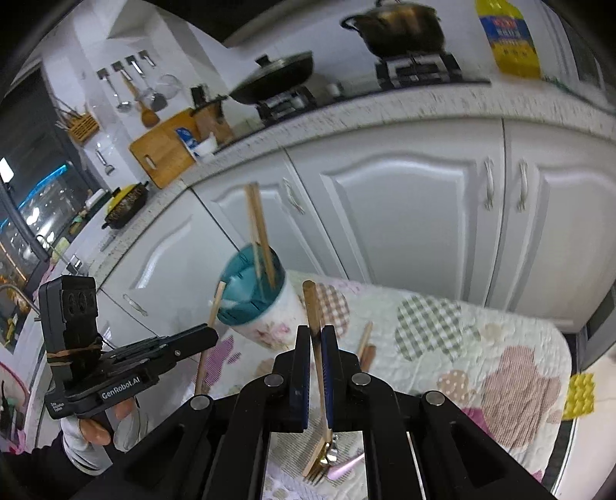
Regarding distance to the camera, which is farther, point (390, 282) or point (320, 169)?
point (390, 282)

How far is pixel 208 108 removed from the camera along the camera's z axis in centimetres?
78.1

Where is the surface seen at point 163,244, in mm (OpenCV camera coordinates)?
(-487, -93, 675)

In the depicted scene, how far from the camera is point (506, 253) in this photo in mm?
401

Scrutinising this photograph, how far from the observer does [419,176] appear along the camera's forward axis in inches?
15.30

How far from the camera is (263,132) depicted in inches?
18.06

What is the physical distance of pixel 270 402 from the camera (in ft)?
0.229

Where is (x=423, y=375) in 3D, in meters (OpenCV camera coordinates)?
(0.143, 0.130, 0.257)

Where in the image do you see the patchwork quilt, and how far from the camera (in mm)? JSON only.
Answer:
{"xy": [462, 346], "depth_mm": 254}

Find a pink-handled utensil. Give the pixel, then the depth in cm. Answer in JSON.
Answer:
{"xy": [347, 467], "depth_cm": 21.2}

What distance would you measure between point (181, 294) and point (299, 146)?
62.8 cm

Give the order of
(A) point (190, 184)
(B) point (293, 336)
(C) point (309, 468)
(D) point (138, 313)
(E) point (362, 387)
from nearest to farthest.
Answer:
(E) point (362, 387) < (C) point (309, 468) < (B) point (293, 336) < (D) point (138, 313) < (A) point (190, 184)

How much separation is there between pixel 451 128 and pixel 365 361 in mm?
389

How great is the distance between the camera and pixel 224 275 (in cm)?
35.7

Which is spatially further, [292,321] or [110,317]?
[110,317]

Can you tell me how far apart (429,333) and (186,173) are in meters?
0.780

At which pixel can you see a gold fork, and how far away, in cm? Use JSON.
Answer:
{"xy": [322, 467], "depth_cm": 22.1}

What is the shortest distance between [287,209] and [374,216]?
0.240 meters

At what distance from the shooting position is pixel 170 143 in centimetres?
83.5

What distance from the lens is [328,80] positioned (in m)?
0.727
